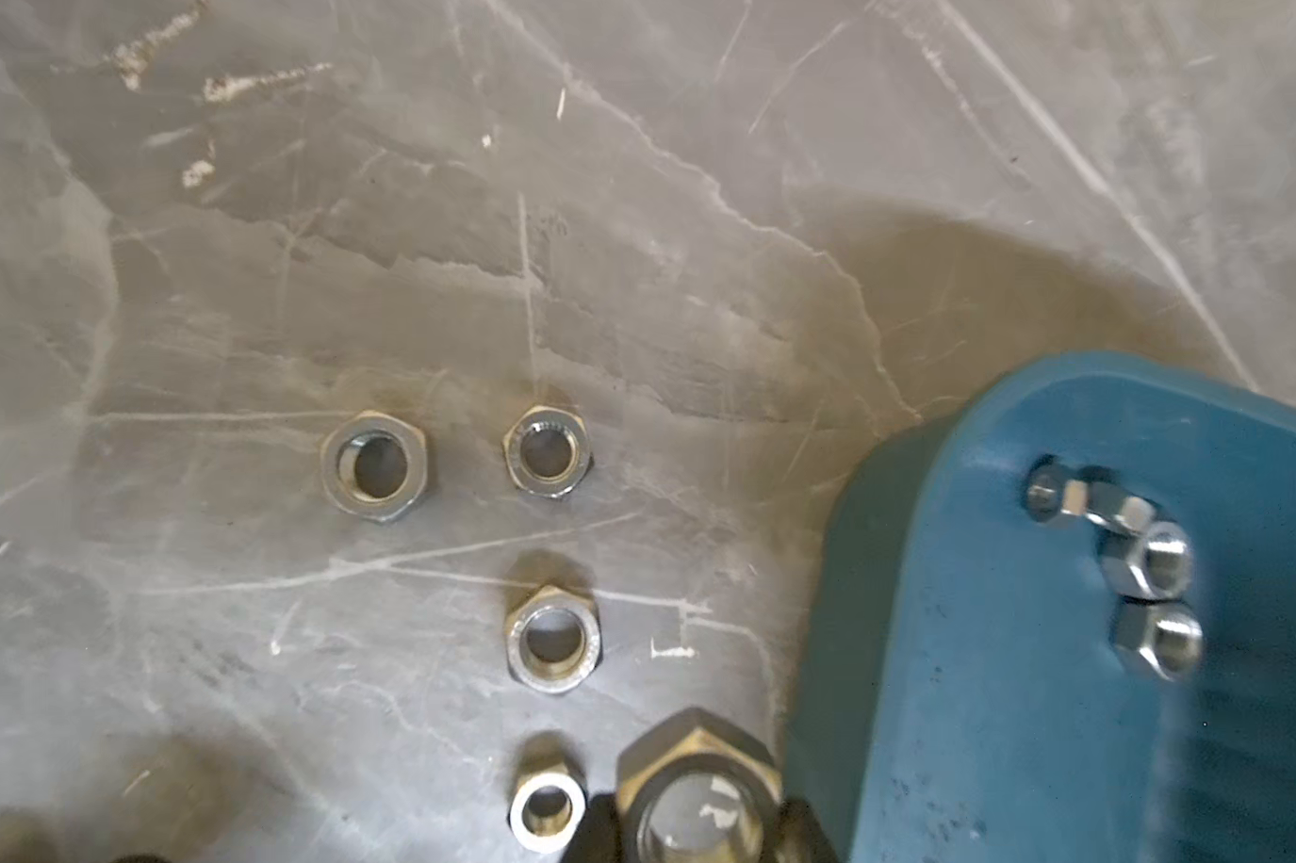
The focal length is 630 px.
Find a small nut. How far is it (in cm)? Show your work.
Pixel: (1145, 564)
Endpoints: (1106, 578), (1191, 551)
Apparent size = sqrt((1191 - 1106)**2 + (578 - 551)**2) = 89 px
Real size ~ 2.8 cm
Depth = focal length * real size / apparent size = 630 * 2.8 / 89 = 19.8 cm
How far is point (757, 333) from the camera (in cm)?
18.7
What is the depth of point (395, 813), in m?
0.161
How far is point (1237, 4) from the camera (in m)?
0.237
